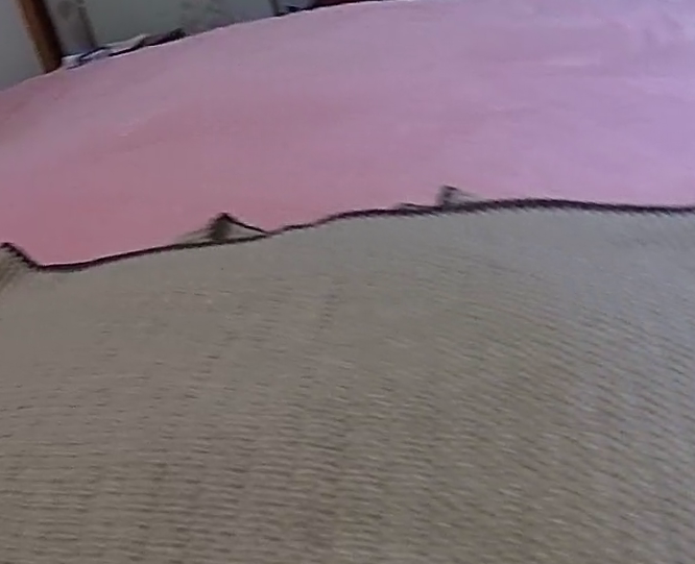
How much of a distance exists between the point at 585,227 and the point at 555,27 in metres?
0.671

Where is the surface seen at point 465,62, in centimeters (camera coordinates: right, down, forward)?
(13.9, -27.2, 73.4)

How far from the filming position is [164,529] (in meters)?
0.207

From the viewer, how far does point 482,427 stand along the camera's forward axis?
0.715 feet

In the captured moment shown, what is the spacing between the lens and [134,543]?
0.678 feet

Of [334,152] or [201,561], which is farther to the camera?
[334,152]

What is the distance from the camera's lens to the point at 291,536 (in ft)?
0.640

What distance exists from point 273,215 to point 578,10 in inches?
31.83

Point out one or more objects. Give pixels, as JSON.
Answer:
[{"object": "beige knitted garment", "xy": [370, 466]}]

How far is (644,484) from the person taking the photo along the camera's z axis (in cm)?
18.9

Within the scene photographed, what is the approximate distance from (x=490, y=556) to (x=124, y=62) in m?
1.424

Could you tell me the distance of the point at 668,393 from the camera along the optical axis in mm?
221

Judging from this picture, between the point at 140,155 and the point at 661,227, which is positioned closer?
the point at 661,227

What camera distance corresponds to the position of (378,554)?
0.184m

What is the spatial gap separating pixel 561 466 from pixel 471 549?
0.144 ft

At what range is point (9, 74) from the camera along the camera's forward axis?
1.997m

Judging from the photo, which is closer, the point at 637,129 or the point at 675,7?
the point at 637,129

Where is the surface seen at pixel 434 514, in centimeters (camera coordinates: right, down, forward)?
(2.8, 7.2, 19.0)
